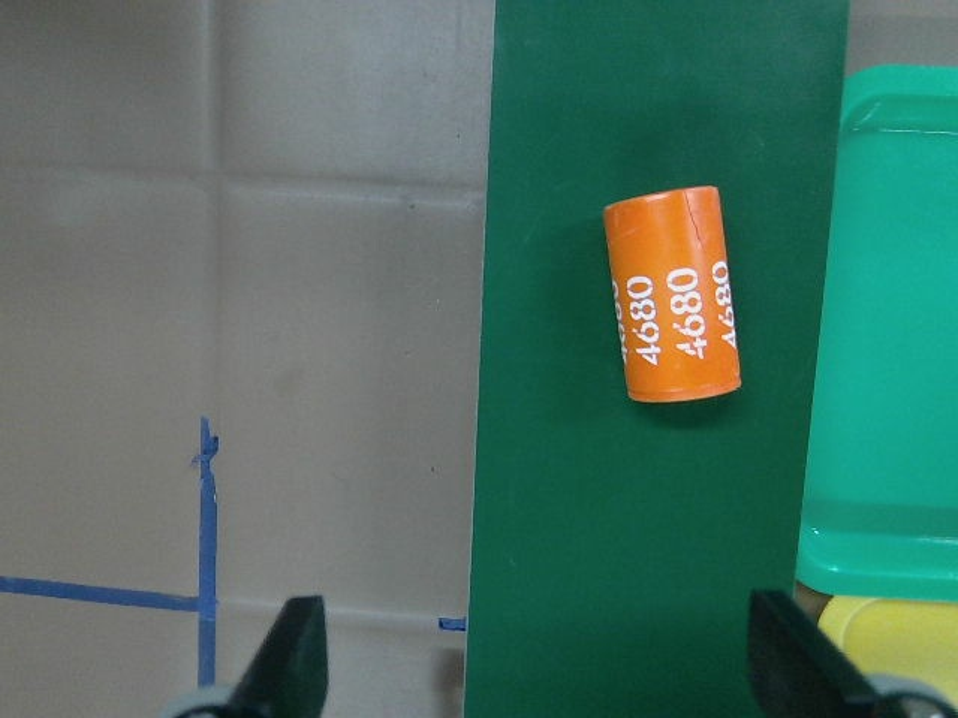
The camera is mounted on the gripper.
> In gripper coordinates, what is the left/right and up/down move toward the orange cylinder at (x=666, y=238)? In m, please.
right by 0.060 metres; up by 0.095 metres
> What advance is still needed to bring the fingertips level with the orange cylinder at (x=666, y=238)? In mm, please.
119 millimetres
